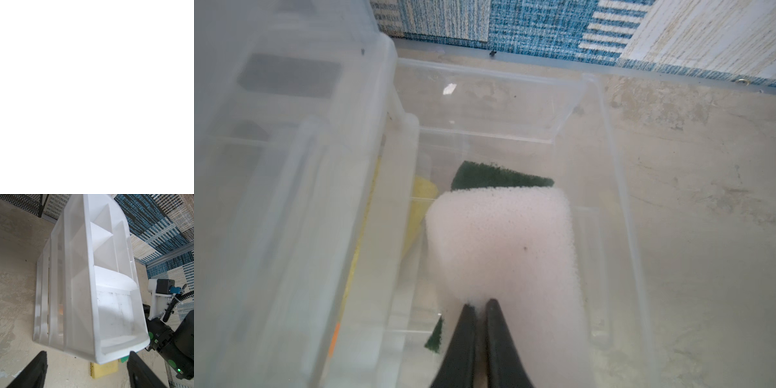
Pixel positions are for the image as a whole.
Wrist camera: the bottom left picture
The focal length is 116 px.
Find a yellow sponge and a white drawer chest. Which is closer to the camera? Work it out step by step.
Yellow sponge: at (105, 369), depth: about 39.1 cm
White drawer chest: at (108, 298), depth: about 20.6 cm
Comparison: 20.6 < 39.1
Closer to the camera: white drawer chest
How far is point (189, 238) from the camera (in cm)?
64.3
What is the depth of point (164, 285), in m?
0.25
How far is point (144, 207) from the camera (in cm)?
46.0
